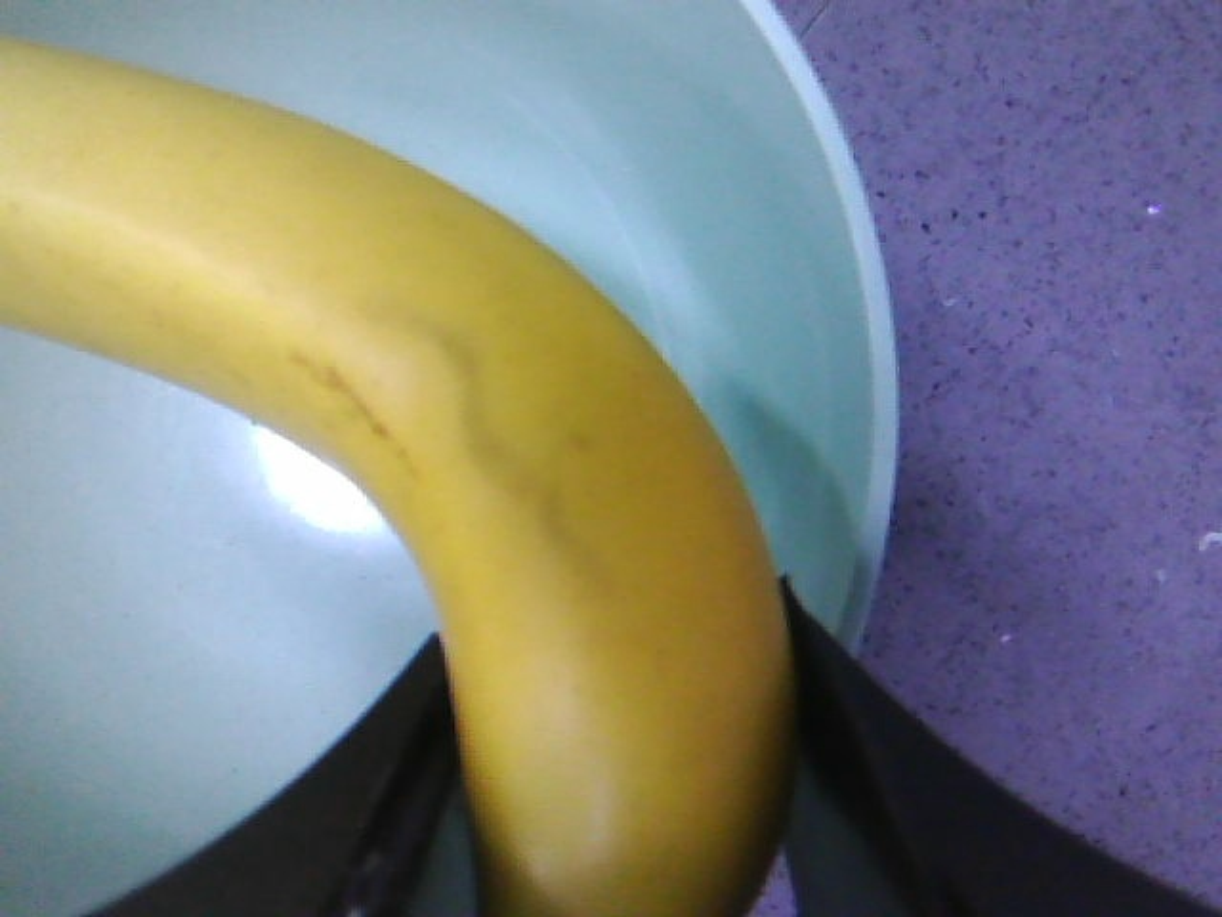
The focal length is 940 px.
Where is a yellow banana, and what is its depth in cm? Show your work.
Position in the image: (201, 237)
Opposite edges: (100, 61), (764, 867)
Size in the image = √((764 − 100)² + (867 − 61)²) = 1044 px
Real size ≈ 10.5 cm
Distance = focal length × real size ÷ size in the image = 940 × 10.5 ÷ 1044 = 9.5 cm
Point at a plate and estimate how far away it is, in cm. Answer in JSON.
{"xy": [210, 606], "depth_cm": 21.1}
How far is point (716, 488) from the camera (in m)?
0.096
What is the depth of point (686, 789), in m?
0.086
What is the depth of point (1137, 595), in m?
0.282
